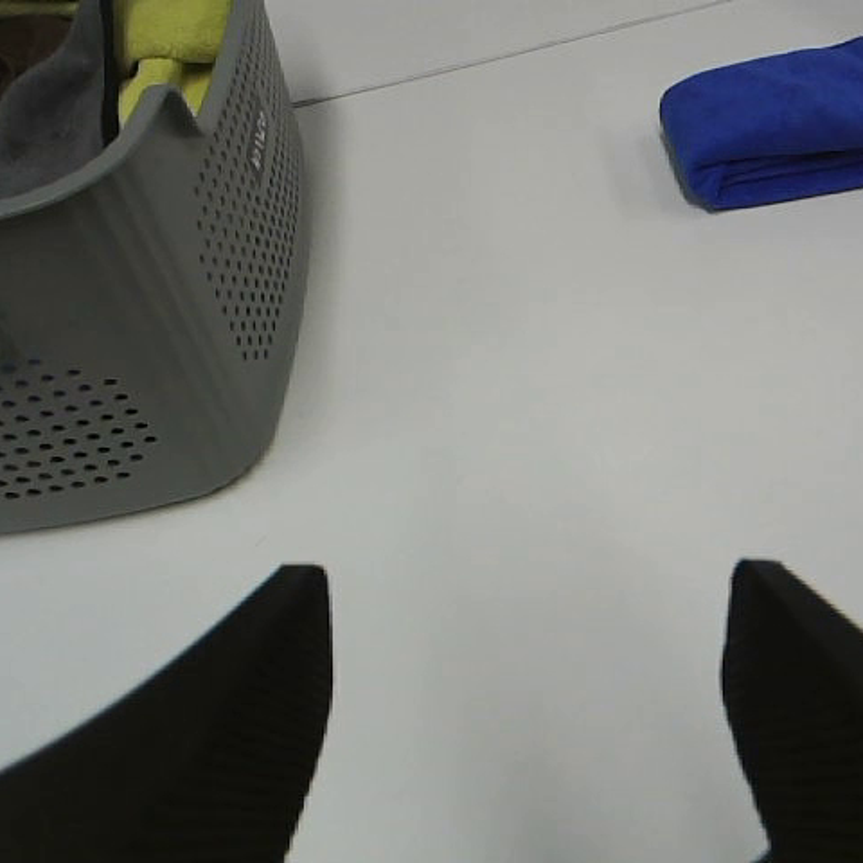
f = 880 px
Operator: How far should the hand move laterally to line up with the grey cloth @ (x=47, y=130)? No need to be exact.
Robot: 24 centimeters to the left
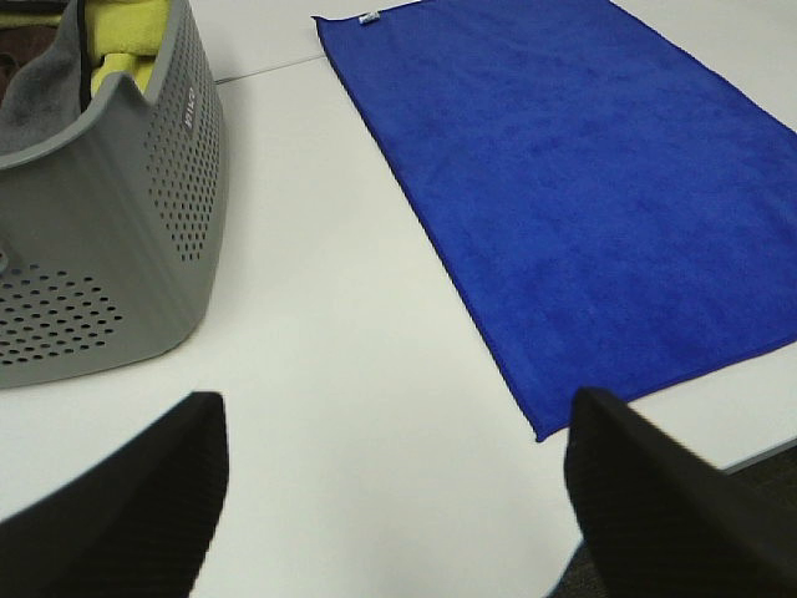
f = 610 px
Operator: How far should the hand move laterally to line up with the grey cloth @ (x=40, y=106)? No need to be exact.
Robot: 25 centimeters to the left
